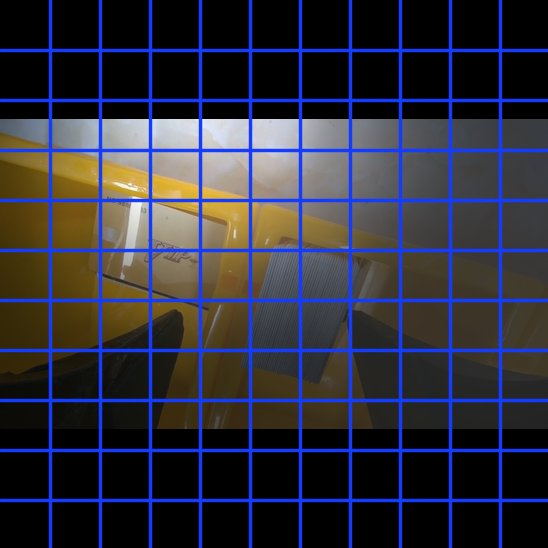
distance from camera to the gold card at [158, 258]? 17.5 centimetres
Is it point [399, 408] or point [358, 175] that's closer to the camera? Point [399, 408]
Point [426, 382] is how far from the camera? 7.7 centimetres
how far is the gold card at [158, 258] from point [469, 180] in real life 20.2 centimetres
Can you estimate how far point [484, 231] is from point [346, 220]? 9.1 centimetres
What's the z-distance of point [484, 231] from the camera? 18.1 centimetres
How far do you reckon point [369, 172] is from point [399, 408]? 13.9 centimetres
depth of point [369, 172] 17.6 centimetres
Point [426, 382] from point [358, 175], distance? 13.7 centimetres
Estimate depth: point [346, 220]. 18.4 centimetres
